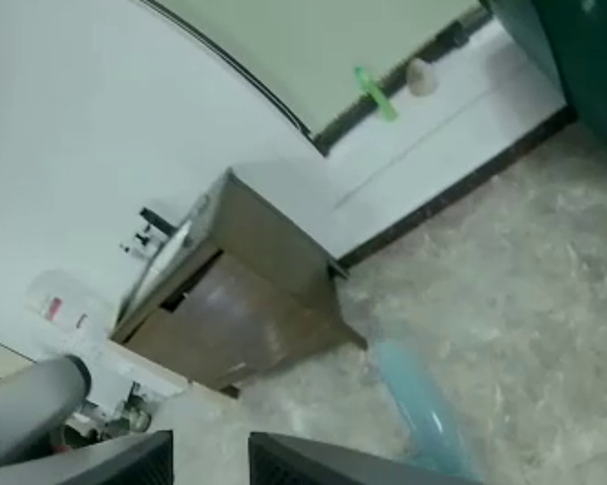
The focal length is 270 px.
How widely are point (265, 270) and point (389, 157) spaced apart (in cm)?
69.6

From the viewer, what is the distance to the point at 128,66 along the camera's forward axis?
0.85 m

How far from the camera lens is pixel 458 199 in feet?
4.13

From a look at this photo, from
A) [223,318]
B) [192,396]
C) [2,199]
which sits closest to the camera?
[223,318]

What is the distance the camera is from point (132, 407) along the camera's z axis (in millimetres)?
1719

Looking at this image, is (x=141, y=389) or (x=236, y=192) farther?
(x=141, y=389)

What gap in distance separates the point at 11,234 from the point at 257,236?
1.62m

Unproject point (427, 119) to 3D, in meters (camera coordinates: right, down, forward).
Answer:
(0.480, -0.467, 1.072)

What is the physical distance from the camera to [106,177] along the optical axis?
105.9 centimetres

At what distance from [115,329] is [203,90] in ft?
3.36

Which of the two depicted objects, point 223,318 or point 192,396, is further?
point 192,396

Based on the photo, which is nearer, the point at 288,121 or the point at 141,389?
the point at 288,121

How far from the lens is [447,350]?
87.0 cm

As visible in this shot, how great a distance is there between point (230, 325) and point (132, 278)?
0.87 metres

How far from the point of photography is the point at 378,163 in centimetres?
116.0

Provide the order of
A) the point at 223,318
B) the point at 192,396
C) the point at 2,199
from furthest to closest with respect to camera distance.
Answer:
the point at 192,396
the point at 2,199
the point at 223,318

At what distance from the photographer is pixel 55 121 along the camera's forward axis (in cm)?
87.8

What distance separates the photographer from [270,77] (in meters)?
1.11

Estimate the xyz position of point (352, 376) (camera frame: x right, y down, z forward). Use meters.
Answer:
(0.211, 0.498, 1.011)

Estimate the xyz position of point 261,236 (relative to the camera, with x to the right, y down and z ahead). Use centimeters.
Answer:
(-14.0, -2.4, 95.1)

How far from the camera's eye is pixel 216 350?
3.345 feet

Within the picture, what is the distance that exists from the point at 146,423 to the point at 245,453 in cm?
130.7

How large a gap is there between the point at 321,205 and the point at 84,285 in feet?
4.99
